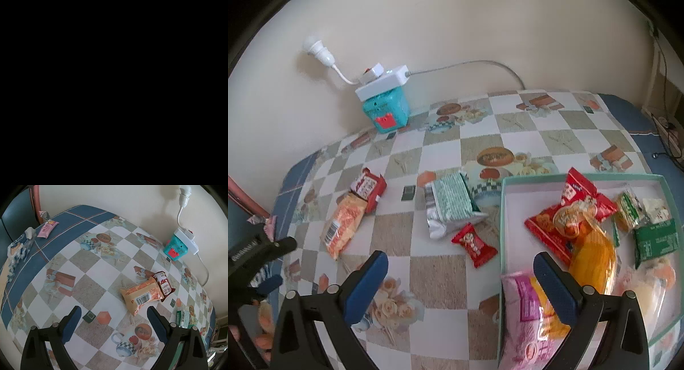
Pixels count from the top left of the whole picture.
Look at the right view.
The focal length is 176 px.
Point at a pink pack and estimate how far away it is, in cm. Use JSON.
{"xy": [524, 319], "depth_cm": 10.3}
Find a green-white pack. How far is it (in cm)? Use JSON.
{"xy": [450, 203], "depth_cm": 18.9}
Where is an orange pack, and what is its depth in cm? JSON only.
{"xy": [342, 225], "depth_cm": 20.8}
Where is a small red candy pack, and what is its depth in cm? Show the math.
Position in the image: (474, 245)
Opposite edges: (460, 230), (488, 261)
Size in pixels = √((488 - 460)² + (261 - 230)²) = 42 px
Actual size ≈ 4.4 cm
Distance = focal length · actual size / size in pixels = 176 · 4.4 / 42 = 18.4 cm
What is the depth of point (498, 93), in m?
0.326
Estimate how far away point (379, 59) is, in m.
0.248
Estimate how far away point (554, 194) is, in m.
0.191
